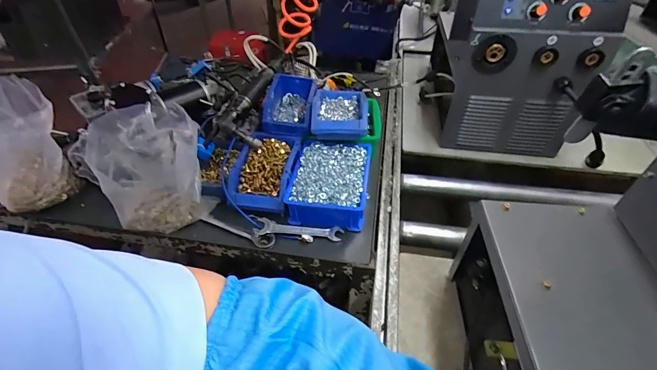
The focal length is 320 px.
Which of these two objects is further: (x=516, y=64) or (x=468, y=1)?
(x=468, y=1)

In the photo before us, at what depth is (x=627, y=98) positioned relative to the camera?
0.720 ft

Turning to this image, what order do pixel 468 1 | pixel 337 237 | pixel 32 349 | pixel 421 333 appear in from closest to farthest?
pixel 32 349
pixel 421 333
pixel 337 237
pixel 468 1

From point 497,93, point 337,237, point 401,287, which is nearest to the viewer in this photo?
point 401,287

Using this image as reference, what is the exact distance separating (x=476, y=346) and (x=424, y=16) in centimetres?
139.1

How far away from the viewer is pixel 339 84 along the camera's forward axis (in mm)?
1039

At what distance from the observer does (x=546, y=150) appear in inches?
30.39

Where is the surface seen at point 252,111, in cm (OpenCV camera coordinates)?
(-17.7, -17.1, 75.1)

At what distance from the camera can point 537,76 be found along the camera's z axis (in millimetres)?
644

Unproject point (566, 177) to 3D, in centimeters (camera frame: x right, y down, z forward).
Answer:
(55.2, -1.8, 75.0)

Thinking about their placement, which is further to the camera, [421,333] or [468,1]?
[468,1]

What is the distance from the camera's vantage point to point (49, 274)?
6.98 inches

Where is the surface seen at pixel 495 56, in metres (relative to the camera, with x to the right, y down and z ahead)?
(0.328, -0.252, 0.636)

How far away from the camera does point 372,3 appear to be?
4.513 feet

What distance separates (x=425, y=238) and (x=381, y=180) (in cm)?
16.6

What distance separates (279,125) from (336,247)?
0.292 metres

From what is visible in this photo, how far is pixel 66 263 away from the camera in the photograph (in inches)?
7.45

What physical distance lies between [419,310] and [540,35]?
0.542 m

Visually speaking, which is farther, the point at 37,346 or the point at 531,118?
the point at 531,118

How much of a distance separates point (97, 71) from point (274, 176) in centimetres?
165.5

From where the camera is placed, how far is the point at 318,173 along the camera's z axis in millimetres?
620

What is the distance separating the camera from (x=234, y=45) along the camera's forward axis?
2.155m

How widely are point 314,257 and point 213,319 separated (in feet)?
1.132
